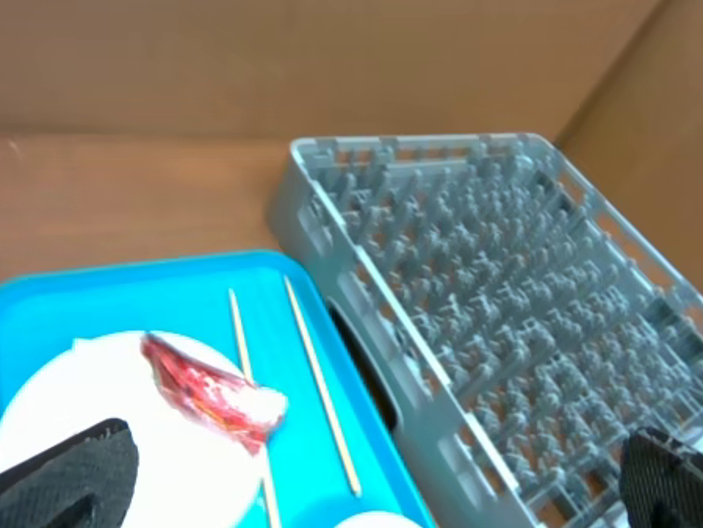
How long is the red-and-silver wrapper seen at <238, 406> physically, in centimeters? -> Around 10.9 cm
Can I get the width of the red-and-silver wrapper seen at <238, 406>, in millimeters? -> Around 42 mm
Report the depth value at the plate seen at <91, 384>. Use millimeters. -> Around 384 mm
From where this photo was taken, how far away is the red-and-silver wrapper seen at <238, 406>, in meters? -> Around 0.414 m
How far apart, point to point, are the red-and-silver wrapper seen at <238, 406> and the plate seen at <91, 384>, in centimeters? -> Around 11.1 cm
